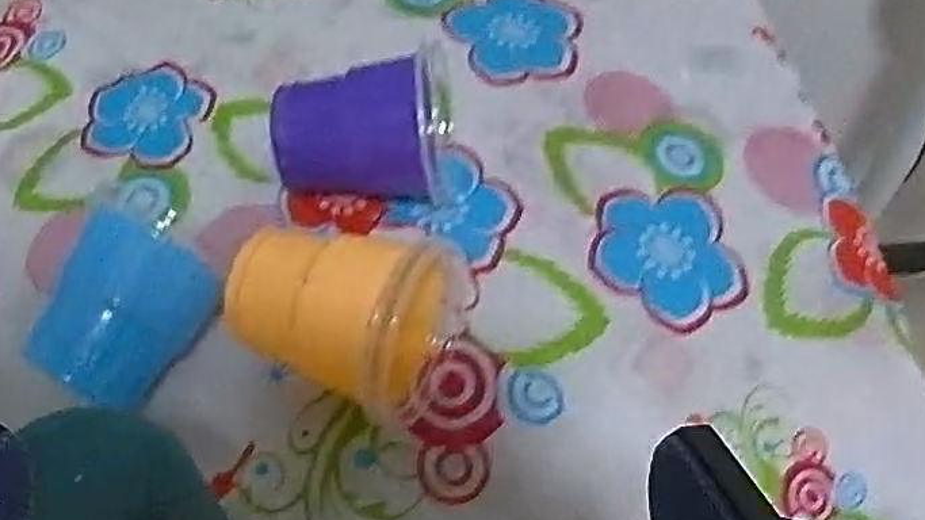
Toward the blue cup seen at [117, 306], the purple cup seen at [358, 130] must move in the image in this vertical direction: down.
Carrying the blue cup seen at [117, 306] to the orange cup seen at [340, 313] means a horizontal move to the right in the frame.
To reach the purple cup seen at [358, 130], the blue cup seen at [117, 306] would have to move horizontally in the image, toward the right.
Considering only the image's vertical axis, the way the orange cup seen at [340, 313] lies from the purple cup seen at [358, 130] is down.
